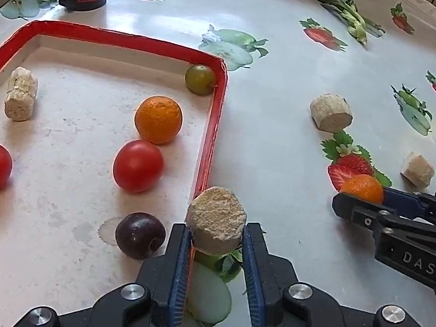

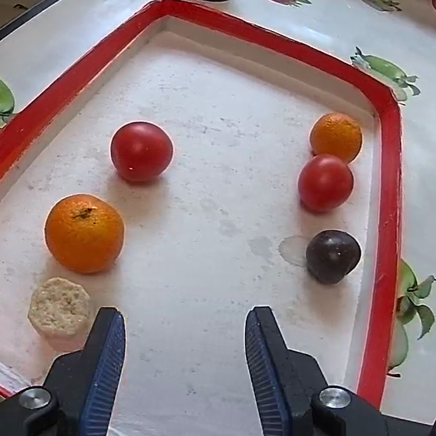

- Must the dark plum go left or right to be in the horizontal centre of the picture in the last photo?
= left
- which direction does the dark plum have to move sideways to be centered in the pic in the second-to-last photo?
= right
